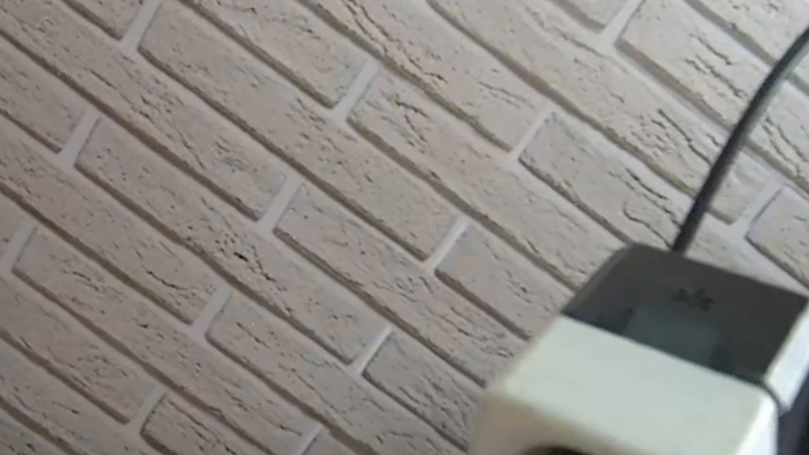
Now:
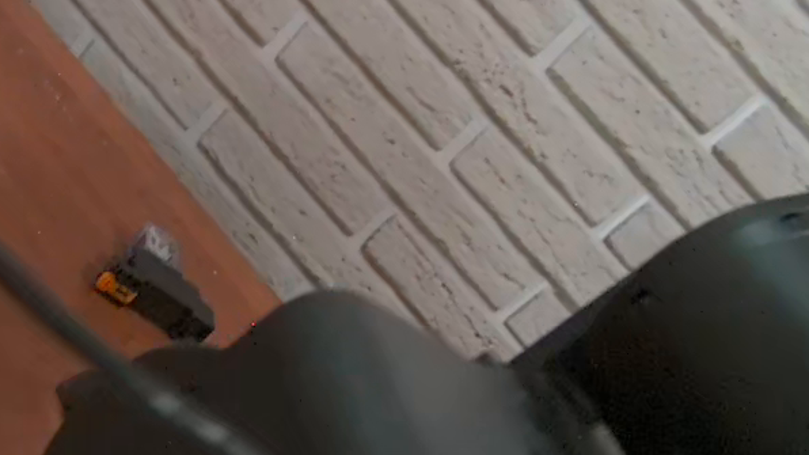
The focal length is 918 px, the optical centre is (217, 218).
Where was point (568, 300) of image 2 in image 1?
[345, 438]
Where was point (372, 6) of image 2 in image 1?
[95, 200]
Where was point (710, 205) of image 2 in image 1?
[446, 322]
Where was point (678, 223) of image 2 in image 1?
[422, 344]
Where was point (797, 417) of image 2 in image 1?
moved
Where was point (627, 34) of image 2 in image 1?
[338, 184]
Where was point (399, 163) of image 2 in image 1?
[157, 344]
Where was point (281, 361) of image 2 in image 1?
moved
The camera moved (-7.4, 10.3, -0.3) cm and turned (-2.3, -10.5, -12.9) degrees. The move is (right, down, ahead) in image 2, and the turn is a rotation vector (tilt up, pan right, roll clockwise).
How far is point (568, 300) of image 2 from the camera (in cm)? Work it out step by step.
Match in image 1: (345, 438)
Lens distortion: small, but non-square pixels can throw off triangulation
Depth by eye ≈ 68.2 cm
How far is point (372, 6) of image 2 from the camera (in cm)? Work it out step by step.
Match in image 1: (95, 200)
Lens distortion: small, but non-square pixels can throw off triangulation
Depth by eye ≈ 68.2 cm
